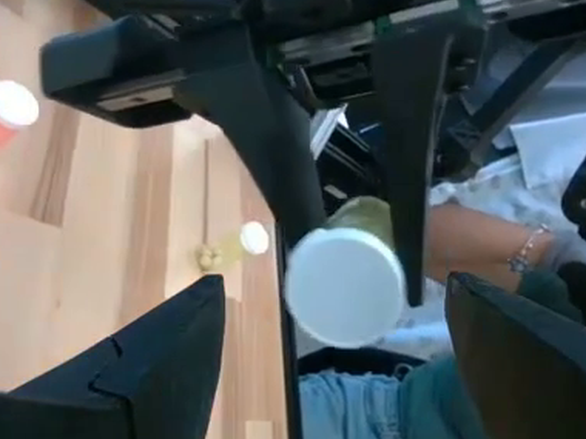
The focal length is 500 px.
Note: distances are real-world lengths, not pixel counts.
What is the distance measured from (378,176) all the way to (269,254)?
12.28 inches

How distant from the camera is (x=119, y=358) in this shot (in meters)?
0.068

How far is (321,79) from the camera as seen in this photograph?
17.7 centimetres

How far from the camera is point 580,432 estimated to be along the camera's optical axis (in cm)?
6.5

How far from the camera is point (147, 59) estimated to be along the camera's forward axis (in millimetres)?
155

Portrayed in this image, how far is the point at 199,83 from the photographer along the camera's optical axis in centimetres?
14.8

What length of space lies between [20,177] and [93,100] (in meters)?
0.202

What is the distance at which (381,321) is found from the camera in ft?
0.366

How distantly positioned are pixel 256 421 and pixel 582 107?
2240mm

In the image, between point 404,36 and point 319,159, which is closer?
point 404,36

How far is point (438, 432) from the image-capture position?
687mm

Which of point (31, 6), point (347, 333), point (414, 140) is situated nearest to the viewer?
point (347, 333)

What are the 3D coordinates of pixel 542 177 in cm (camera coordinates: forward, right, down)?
(221.1, 110.5, -18.6)

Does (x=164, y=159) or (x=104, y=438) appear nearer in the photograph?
(x=104, y=438)

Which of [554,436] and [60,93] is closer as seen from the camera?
[554,436]

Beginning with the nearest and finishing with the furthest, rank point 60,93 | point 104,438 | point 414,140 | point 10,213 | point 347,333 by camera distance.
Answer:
point 104,438, point 347,333, point 414,140, point 60,93, point 10,213

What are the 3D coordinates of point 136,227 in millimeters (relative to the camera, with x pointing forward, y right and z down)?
(392, -123, 6)

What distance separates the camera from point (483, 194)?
2.341m

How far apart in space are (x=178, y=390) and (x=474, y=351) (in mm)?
54

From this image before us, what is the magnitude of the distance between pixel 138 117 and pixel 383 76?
0.316 feet

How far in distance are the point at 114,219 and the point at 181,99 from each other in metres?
0.248

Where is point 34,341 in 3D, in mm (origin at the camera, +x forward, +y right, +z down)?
(300, -156, 73)

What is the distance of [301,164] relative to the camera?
0.149 meters
